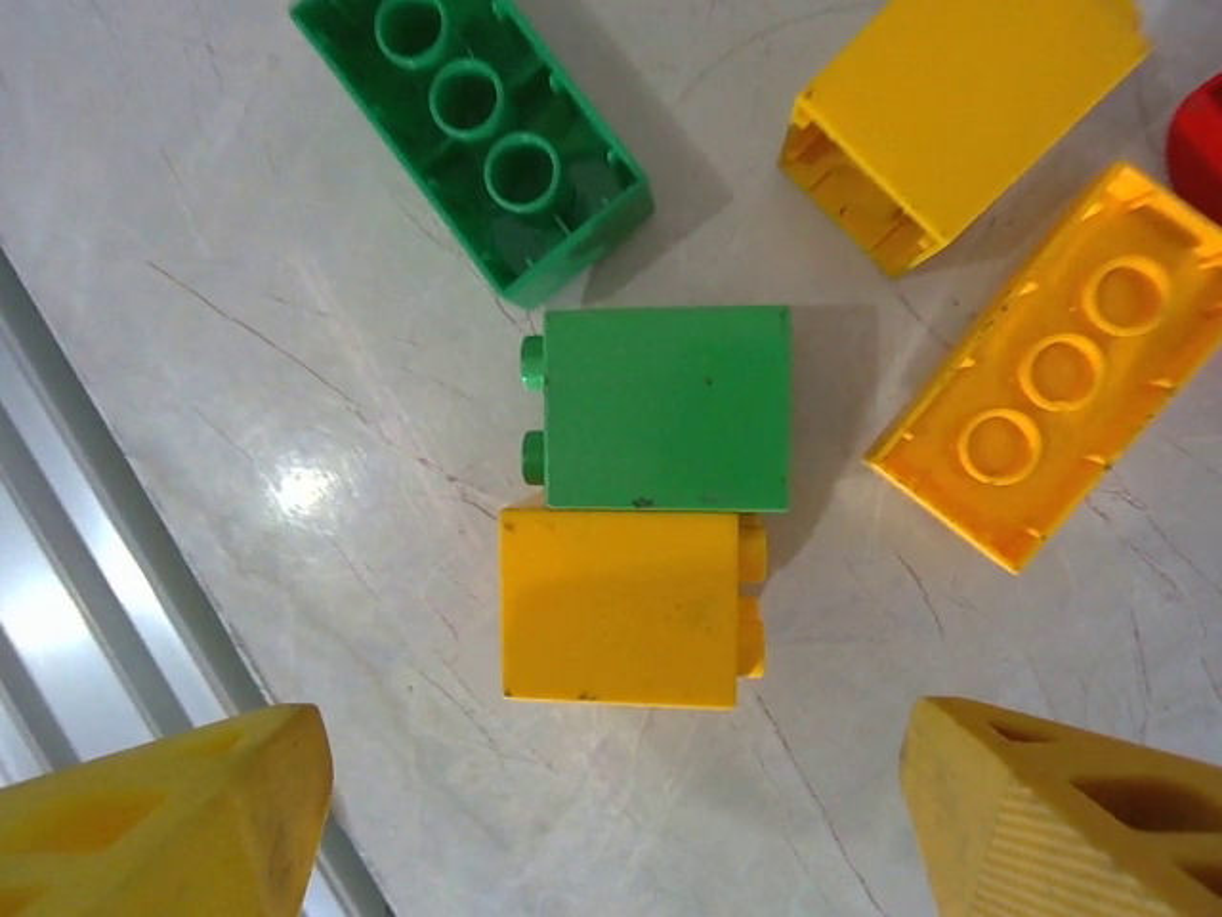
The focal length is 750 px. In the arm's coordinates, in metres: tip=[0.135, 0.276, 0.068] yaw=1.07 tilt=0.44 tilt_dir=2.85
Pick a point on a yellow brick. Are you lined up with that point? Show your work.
Yellow brick: pixel (625, 610)
Where the gripper would land: (631, 673)
Offset right in the image ~ -0.001 m
Offset up in the image ~ 0.010 m
Image right, in the arm's axes = (cos(yaw), sin(yaw)) = (cos(1.07), sin(1.07)) = (0.480, 0.877)
Image up, in the arm's axes = (-sin(yaw), cos(yaw)) = (-0.877, 0.480)
Move = offset right * image right + offset up * image up = -0.001 * (0.480, 0.877) + 0.010 * (-0.877, 0.480) = (-0.009, 0.004) m
Goal = tip + move = (0.135, 0.276) + (-0.009, 0.004) = (0.126, 0.280) m
Distance to move = sqrt((-0.009)**2 + 0.004**2) = 0.010 m
Lined up (within 0.02 m)? 0.010 < 0.02, so yes
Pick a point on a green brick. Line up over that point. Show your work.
Green brick: pixel (455, 81)
Where the gripper would land: (631, 673)
Offset right in the image ~ -0.029 m
Offset up in the image ~ 0.099 m
Image right, in the arm's axes = (cos(yaw), sin(yaw)) = (cos(1.07), sin(1.07)) = (0.480, 0.877)
Image up, in the arm's axes = (-sin(yaw), cos(yaw)) = (-0.877, 0.480)
Move = offset right * image right + offset up * image up = -0.029 * (0.480, 0.877) + 0.099 * (-0.877, 0.480) = (-0.101, 0.022) m
Goal = tip + move = (0.135, 0.276) + (-0.101, 0.022) = (0.034, 0.298) m
Distance to move = sqrt((-0.101)**2 + 0.022**2) = 0.103 m
Already lined up (within 0.02 m)? 0.103 >= 0.02, so no
